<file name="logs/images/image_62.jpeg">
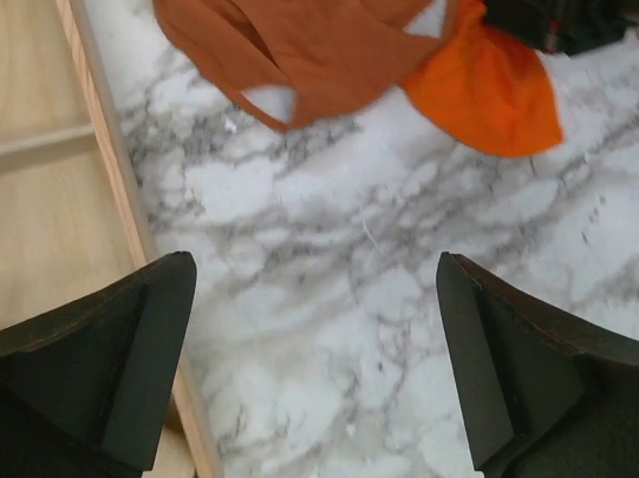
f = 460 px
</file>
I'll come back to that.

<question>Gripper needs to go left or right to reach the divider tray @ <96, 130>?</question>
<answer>Left.</answer>
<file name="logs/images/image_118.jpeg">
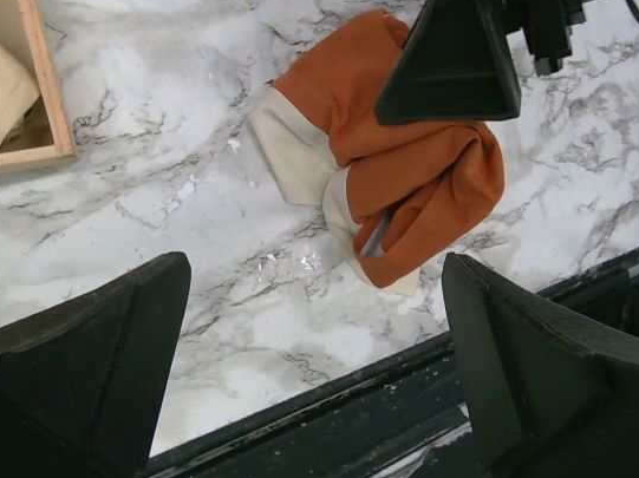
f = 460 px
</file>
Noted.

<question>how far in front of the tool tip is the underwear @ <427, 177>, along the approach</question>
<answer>Roughly 96 mm.</answer>
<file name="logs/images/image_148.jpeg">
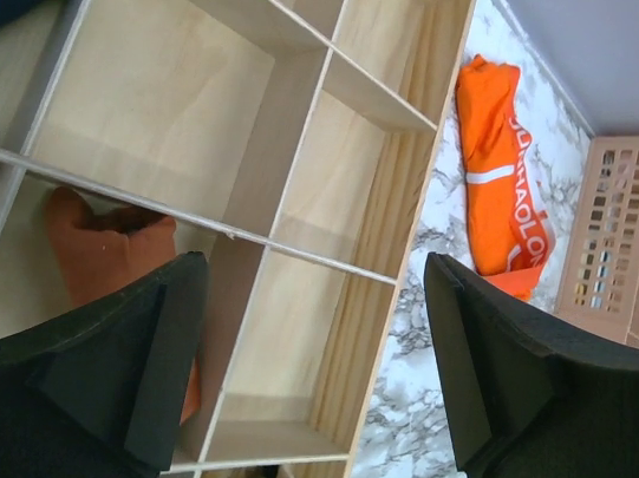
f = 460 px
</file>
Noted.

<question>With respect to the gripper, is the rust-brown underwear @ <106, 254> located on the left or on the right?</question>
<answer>Left.</answer>
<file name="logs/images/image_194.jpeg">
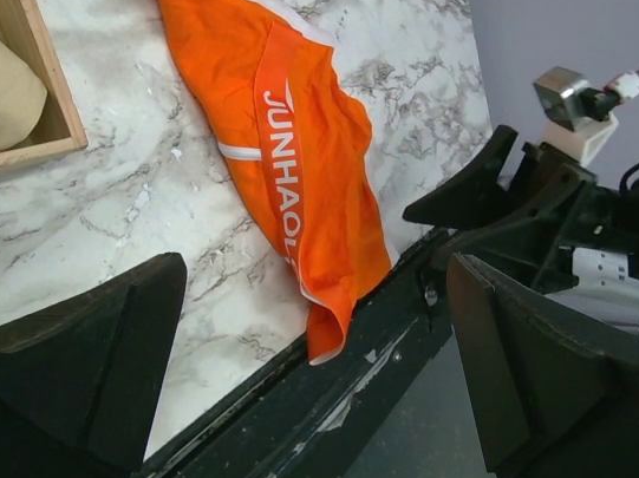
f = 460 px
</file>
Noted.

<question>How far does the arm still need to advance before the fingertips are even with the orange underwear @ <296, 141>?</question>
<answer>Roughly 179 mm.</answer>
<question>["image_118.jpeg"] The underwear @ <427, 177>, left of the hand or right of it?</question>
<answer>Right.</answer>
